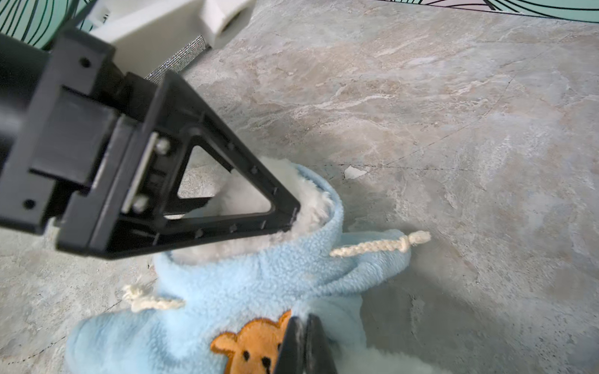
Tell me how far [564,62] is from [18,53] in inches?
16.87

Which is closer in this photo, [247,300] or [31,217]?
[31,217]

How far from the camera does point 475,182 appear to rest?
0.693 feet

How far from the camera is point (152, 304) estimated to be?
0.127 meters

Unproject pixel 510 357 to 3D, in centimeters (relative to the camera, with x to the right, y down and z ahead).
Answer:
(12.5, 9.5, 14.8)

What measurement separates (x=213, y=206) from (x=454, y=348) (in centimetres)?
16.7

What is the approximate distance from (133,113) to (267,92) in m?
0.267

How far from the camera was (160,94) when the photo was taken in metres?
0.093

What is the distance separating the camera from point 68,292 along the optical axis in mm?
238

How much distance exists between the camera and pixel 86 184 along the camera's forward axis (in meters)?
0.083

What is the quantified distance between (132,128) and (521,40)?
0.409 metres

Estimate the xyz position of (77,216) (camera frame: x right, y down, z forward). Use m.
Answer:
(-0.074, 0.009, 0.085)

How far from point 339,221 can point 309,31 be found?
14.65 inches

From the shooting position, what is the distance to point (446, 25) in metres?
0.341

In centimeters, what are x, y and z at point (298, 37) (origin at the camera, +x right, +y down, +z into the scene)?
(-0.1, -22.8, 40.8)

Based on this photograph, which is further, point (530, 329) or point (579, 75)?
point (579, 75)

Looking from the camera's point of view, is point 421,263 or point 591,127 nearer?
point 421,263

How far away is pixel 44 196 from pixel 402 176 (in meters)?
0.229

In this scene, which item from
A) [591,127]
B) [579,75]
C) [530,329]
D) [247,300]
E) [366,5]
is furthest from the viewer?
[366,5]

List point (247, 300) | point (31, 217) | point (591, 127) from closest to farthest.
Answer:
point (31, 217)
point (247, 300)
point (591, 127)

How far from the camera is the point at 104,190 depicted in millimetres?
87

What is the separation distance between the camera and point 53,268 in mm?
258

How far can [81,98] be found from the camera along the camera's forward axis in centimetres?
8.1
